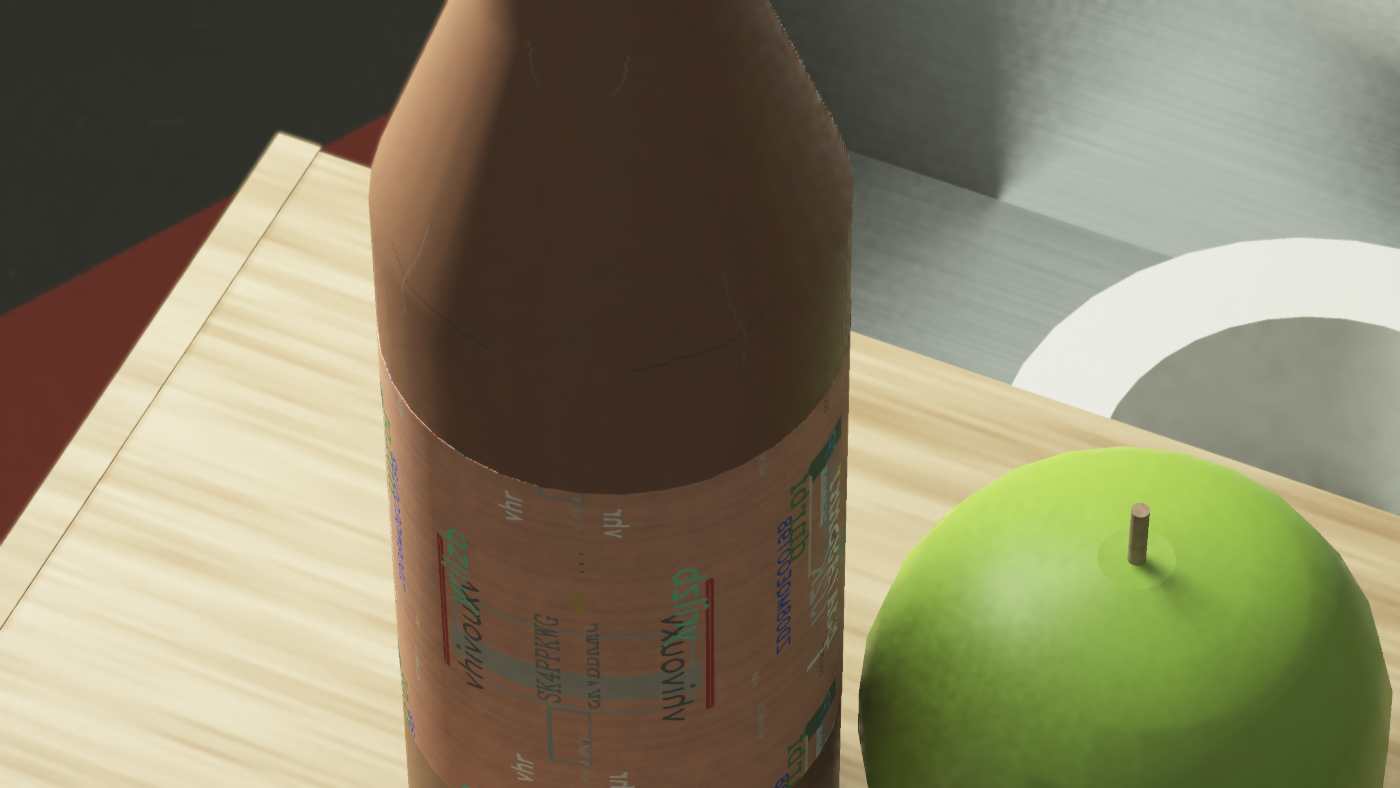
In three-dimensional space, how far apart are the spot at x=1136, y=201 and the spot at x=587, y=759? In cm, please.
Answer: 32.8 centimetres.
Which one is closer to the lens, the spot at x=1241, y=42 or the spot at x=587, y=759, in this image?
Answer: The spot at x=587, y=759.
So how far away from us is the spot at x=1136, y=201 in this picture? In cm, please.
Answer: 109.2 centimetres.
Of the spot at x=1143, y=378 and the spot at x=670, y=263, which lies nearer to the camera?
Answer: The spot at x=670, y=263.
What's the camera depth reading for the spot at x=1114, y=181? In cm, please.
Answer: 109.0 centimetres.
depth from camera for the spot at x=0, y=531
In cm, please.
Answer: 158.6 centimetres.
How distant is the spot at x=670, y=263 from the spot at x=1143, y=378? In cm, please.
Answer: 30.6 centimetres.
